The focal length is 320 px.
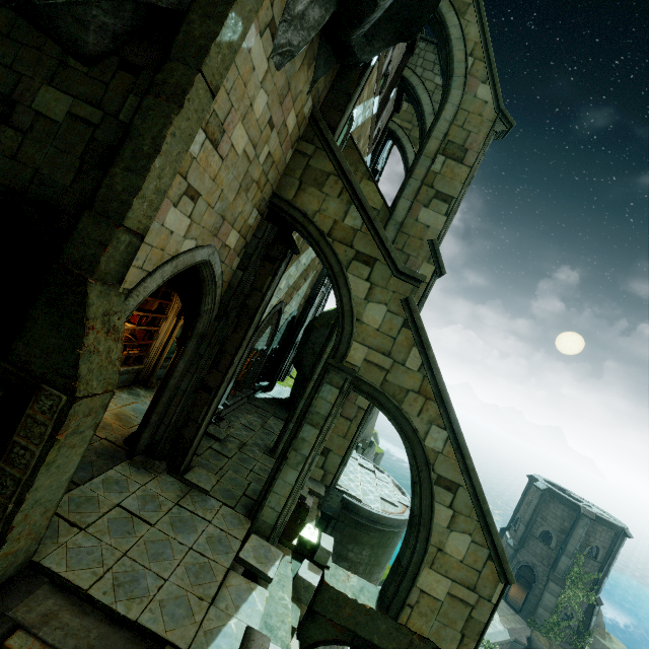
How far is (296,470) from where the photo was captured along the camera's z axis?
812cm

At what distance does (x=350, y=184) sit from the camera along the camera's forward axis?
8.34 metres

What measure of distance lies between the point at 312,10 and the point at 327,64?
6.91 ft

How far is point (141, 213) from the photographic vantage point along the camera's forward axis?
15.6 feet

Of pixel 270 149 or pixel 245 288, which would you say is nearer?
pixel 270 149

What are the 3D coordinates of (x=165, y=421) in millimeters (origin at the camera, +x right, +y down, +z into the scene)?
(-4168, 2544, 8523)

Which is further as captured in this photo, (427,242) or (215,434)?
(427,242)

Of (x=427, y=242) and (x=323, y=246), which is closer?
(x=323, y=246)

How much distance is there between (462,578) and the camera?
784cm

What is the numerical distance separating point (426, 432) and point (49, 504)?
24.2 feet

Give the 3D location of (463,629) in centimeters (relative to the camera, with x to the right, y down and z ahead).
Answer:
(334, 731, 778)

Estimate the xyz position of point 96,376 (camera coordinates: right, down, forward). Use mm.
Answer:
(-3267, 749, 4656)

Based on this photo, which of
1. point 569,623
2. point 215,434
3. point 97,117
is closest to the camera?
point 97,117

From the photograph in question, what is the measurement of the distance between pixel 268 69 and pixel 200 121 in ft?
6.50

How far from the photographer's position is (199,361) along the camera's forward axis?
8.55m

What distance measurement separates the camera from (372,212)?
26.9 ft

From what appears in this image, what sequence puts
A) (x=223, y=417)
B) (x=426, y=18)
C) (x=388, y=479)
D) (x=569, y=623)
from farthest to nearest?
(x=569, y=623)
(x=388, y=479)
(x=223, y=417)
(x=426, y=18)

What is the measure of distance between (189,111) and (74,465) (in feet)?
18.4

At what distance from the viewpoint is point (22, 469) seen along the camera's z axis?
4297 millimetres

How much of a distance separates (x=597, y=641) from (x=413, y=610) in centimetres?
3325

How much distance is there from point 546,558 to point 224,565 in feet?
101

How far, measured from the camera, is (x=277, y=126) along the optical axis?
283 inches

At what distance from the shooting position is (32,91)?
15.8 feet
